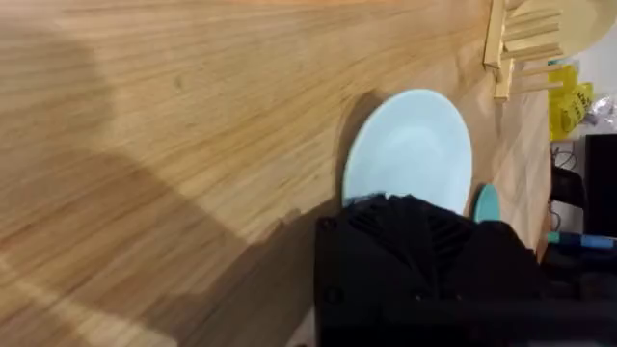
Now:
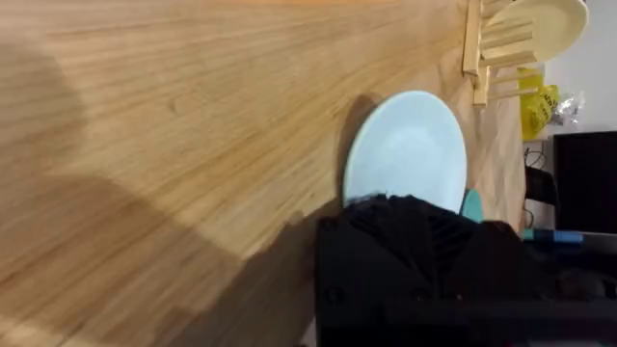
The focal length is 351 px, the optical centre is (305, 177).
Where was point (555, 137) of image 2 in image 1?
[588, 137]
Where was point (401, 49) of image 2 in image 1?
[416, 38]
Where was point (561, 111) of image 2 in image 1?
[595, 110]
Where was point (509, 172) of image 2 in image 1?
[532, 170]
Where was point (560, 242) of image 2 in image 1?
[588, 247]
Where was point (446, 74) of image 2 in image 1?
[465, 66]
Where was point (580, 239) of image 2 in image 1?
[611, 244]
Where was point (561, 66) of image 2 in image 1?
[597, 62]
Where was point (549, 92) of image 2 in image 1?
[584, 89]
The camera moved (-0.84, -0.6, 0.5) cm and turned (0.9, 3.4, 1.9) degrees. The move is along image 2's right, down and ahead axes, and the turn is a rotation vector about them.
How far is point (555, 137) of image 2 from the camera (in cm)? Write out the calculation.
Same point in image 1: (588, 137)
Lens distortion: small
Corrected for the turn = (588, 137) rotated by (-0.9, -3.4, -1.9) degrees = (553, 136)
Shift in x = 553 - 555 = -2 px, too small to triangulate
Depth by eye ≈ 199.0 cm
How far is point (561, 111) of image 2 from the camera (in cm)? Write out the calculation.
Same point in image 1: (595, 110)
Lens distortion: small
Corrected for the turn = (595, 110) rotated by (-0.9, -3.4, -1.9) degrees = (559, 110)
Shift in x = 559 - 561 = -2 px, too small to triangulate
Depth by eye ≈ 200.6 cm
